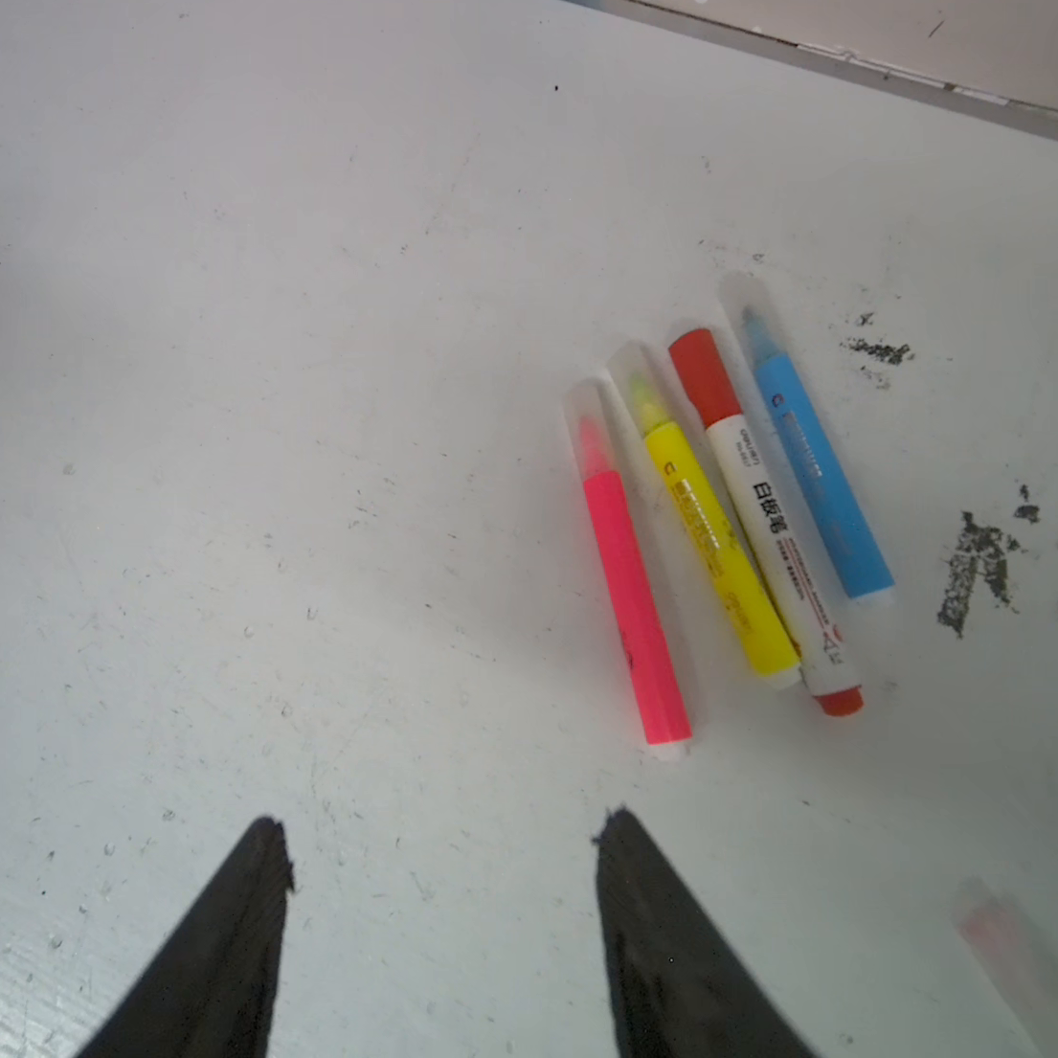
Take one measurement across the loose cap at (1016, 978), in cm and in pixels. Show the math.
Real size ≈ 2.3 cm
Edge pixels: (996, 992), (1055, 954)
Size in the image = √((1055 − 996)² + (992 − 954)²) = 70 px
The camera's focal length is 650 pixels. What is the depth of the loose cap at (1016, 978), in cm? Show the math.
Distance from the camera = focal length × real size ÷ size in the image = 650 × 2.3 ÷ 70 = 21.4 cm
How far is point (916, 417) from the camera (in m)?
0.268
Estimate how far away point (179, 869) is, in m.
0.220
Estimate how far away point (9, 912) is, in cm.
21.7
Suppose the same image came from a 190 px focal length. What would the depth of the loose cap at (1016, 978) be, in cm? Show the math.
Distance from the camera = focal length × real size ÷ size in the image = 190 × 2.3 ÷ 70 = 6.2 cm
